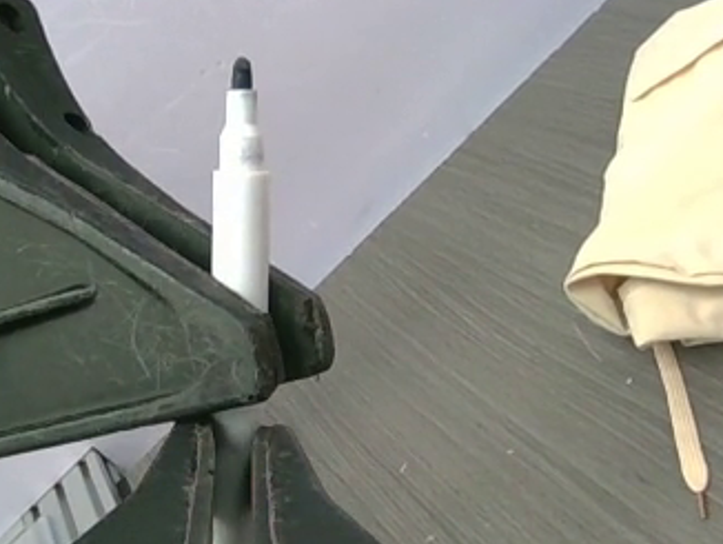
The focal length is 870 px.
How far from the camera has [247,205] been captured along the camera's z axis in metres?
0.139

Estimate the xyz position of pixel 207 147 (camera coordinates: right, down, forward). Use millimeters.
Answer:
(-127, -101, 711)

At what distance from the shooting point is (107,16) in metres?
0.642

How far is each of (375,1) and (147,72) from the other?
20.0 centimetres

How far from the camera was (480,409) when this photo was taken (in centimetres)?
52.4

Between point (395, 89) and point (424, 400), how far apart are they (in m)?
0.322

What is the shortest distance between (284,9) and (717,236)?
0.396 metres

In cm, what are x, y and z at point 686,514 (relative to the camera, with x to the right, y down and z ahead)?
(14.7, 11.1, 41.1)

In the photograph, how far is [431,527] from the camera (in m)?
0.485

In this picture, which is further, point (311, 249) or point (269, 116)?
point (311, 249)

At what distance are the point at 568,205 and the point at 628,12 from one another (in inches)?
8.29

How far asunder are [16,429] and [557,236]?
48.3 cm

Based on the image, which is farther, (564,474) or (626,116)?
(626,116)

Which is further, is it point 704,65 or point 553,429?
point 704,65

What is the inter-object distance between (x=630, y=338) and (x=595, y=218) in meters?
0.109

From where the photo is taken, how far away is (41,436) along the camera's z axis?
0.473 feet

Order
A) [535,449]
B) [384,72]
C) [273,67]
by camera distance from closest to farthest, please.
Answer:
[535,449] → [273,67] → [384,72]

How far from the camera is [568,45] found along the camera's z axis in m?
0.744

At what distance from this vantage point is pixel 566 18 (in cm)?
83.1

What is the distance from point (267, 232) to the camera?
0.142 metres

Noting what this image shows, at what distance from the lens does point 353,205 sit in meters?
0.791

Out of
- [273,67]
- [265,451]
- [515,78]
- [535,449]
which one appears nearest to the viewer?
[265,451]

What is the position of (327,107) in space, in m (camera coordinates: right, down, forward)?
(-0.031, -0.137, 0.749)
